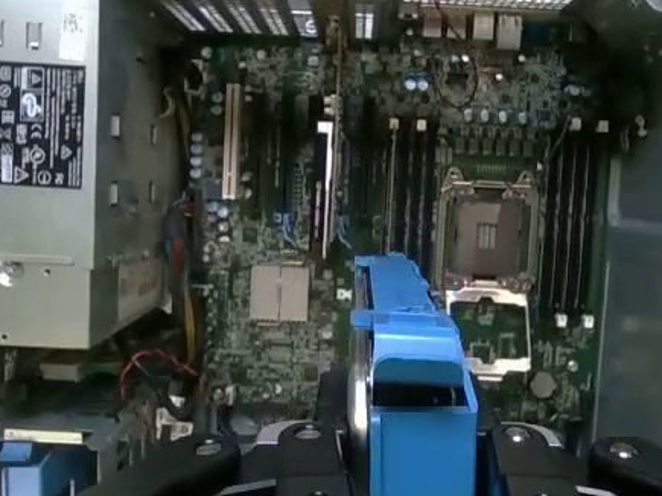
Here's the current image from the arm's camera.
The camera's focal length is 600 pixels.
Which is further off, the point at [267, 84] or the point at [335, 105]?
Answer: the point at [267, 84]
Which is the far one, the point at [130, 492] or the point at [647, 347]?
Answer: the point at [647, 347]
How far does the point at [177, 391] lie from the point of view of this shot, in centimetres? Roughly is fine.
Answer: 43 centimetres
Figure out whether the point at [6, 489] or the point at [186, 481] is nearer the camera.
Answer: the point at [186, 481]
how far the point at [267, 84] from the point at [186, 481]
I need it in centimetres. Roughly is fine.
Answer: 39 centimetres
